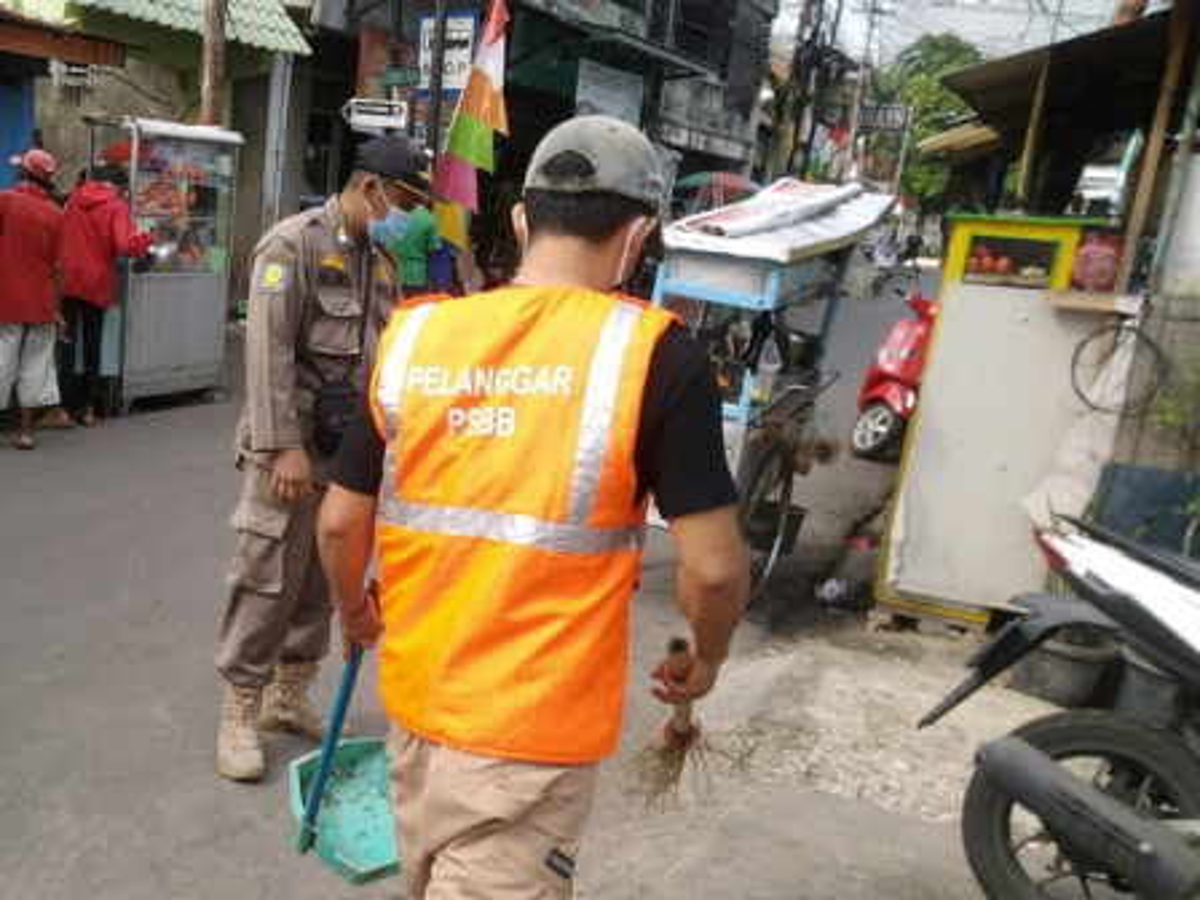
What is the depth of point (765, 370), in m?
5.016
